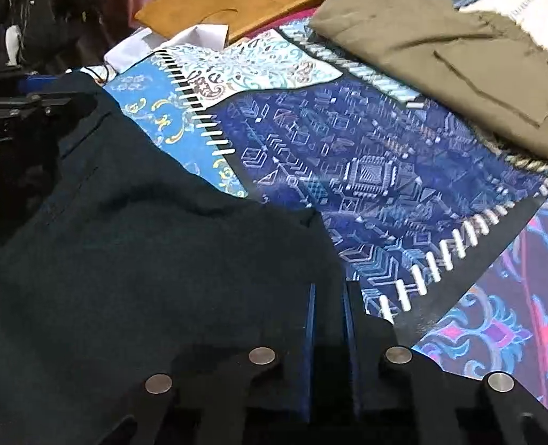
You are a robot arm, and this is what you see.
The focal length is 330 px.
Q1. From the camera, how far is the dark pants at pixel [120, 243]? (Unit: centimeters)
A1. Approximately 16.4 cm.

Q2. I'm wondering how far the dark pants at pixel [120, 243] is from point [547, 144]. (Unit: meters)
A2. Approximately 0.304 m.

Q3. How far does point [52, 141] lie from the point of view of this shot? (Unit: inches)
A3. Approximately 7.4 in.

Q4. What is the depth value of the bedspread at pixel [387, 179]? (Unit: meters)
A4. Approximately 0.198 m.

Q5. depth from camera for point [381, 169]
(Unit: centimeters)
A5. Approximately 20.2 cm.

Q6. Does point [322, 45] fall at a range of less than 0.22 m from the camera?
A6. No.

